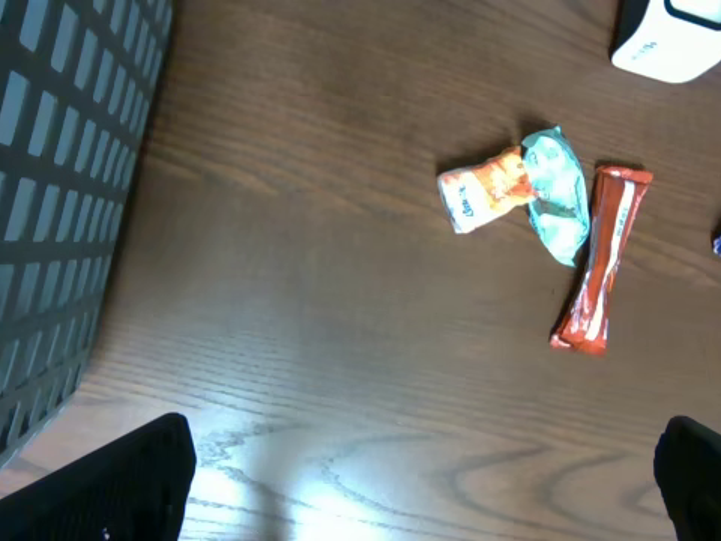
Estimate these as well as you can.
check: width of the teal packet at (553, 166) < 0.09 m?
yep
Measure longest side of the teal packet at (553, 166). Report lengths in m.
0.113 m
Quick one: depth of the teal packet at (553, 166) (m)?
0.400 m
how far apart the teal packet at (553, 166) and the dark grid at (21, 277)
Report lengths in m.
0.352 m
